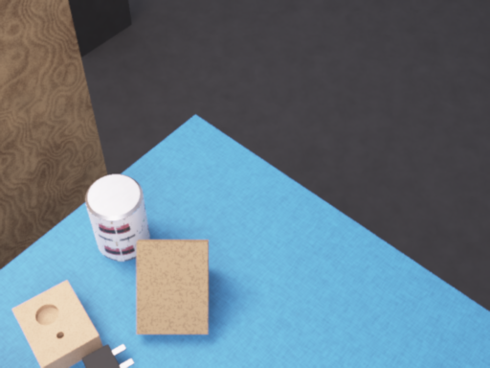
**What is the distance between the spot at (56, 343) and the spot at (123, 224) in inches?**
approx. 6.5 inches

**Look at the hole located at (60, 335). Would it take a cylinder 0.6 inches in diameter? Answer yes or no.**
no

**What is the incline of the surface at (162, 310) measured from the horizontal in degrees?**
approx. 39 deg

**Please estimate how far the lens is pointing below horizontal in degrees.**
approx. 53 deg

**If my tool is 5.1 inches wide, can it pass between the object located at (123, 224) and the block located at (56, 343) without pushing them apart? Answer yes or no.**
no

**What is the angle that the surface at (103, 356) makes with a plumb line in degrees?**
approx. 90 deg

